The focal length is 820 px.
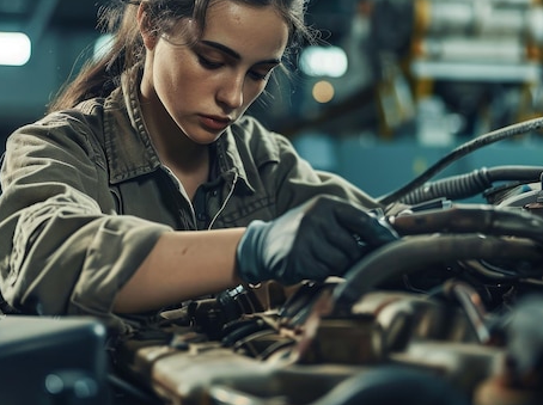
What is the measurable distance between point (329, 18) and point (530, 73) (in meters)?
5.02

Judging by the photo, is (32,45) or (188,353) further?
(32,45)

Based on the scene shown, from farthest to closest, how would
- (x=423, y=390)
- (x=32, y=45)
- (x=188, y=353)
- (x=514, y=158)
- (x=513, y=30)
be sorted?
(x=32, y=45) → (x=513, y=30) → (x=514, y=158) → (x=188, y=353) → (x=423, y=390)

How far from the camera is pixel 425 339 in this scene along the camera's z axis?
2.19 feet

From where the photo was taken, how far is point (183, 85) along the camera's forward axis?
140 cm

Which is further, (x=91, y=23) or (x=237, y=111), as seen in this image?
(x=91, y=23)

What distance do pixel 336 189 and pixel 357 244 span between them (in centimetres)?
69

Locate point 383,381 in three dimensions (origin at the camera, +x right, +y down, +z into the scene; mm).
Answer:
(69, 110, 505)

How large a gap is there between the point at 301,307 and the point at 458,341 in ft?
0.84

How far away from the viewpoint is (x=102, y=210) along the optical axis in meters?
1.30

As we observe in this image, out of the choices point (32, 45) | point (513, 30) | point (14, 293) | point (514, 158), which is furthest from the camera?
point (32, 45)

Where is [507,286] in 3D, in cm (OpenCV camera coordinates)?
(28, 10, 97)

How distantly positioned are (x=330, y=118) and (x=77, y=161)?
5.04m

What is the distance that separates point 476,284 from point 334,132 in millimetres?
5777

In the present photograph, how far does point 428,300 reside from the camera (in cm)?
71

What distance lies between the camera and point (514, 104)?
5.34 metres

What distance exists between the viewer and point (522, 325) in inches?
20.0

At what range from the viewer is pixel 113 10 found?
168 centimetres

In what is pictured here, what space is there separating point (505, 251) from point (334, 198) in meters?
0.19

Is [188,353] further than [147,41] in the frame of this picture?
No

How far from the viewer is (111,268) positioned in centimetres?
92

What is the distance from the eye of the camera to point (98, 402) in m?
0.68

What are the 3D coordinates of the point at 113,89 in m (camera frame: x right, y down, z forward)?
(-0.32, -0.23, 1.63)
